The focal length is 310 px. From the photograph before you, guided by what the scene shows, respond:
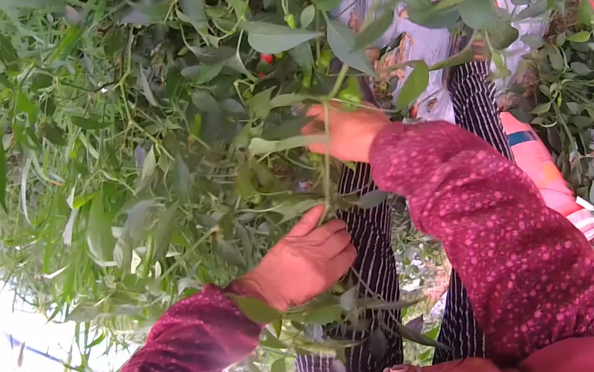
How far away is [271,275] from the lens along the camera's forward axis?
1.082ft

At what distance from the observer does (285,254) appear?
1.071 feet

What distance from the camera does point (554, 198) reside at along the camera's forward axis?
46.2cm

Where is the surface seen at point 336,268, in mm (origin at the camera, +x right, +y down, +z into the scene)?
(42, 89, 322)

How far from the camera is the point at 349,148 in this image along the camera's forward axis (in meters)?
0.315

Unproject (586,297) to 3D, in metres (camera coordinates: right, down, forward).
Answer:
(0.180, 0.075, 0.117)

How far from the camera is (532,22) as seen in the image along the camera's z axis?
425 millimetres

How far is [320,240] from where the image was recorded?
0.330 m

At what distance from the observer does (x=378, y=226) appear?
485 mm

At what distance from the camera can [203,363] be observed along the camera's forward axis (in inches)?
10.52

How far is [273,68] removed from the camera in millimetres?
403

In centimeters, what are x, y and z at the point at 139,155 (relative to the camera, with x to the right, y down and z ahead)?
(-20.0, -3.6, 34.8)

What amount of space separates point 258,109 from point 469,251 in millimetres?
287
